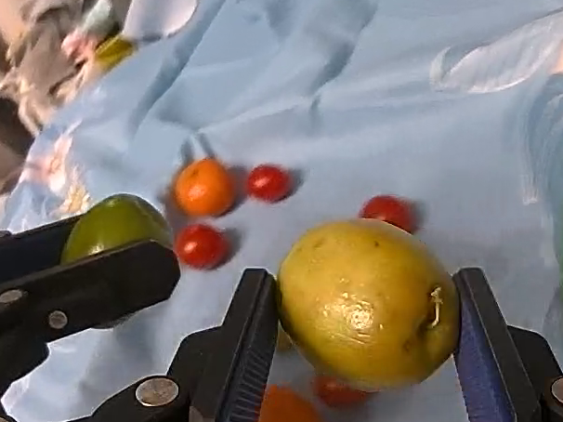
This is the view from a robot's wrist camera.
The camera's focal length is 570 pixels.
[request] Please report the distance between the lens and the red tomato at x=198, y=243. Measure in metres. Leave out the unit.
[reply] 0.340
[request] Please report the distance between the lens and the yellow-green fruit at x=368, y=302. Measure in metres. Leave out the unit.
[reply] 0.096
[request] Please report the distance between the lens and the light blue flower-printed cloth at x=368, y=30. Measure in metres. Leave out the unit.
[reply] 0.461
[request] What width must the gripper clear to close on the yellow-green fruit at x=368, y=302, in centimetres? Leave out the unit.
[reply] 3.3
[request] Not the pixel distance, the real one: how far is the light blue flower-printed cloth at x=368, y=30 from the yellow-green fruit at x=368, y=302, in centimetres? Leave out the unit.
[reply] 38.3
